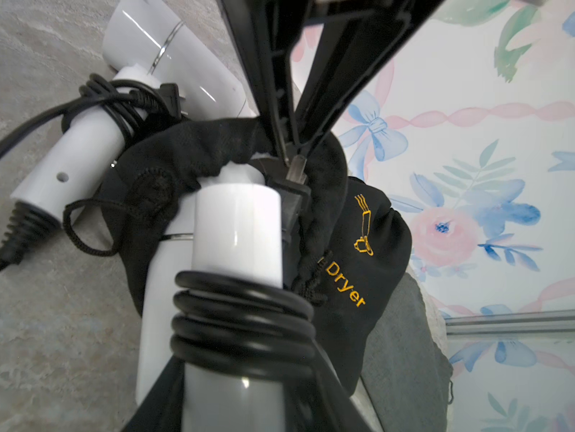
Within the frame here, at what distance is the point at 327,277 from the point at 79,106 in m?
0.26

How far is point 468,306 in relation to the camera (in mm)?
636

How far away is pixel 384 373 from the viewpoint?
0.36m

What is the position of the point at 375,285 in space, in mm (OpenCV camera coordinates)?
(96, 74, 295)

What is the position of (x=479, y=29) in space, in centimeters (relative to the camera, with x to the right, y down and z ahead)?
(28.1, -25.9, 41.3)

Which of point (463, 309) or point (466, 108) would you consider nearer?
point (466, 108)

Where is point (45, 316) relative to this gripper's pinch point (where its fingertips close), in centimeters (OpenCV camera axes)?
(-13.0, 0.6, 3.0)

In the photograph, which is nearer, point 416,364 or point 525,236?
point 416,364

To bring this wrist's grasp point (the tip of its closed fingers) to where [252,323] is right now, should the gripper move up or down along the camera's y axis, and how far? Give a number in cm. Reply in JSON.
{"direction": "up", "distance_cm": 2.2}

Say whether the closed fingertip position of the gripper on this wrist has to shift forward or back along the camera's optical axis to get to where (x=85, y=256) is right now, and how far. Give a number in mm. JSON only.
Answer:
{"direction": "forward", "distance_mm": 54}

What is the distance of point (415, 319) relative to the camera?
471 millimetres

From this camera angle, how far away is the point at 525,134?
0.46 metres

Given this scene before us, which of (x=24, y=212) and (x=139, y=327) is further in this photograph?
(x=139, y=327)

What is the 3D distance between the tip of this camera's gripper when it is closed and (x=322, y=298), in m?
0.18

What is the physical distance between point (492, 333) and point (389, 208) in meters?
0.50

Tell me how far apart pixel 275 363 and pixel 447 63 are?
52.8cm

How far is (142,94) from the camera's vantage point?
0.16 metres

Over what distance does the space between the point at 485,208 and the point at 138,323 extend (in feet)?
2.00

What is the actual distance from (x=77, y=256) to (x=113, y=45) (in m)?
0.16

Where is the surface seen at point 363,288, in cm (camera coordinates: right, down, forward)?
(7.9, 7.3, 27.7)

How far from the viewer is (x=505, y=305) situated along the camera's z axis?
0.60 meters

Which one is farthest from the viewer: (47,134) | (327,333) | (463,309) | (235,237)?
(463,309)

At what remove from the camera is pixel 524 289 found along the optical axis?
1.886ft

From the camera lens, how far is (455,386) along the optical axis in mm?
622

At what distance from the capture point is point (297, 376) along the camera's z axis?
0.07 meters

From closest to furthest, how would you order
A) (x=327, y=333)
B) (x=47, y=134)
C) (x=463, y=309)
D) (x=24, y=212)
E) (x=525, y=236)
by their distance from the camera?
(x=24, y=212) → (x=47, y=134) → (x=327, y=333) → (x=525, y=236) → (x=463, y=309)

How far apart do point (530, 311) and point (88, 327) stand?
0.78 m
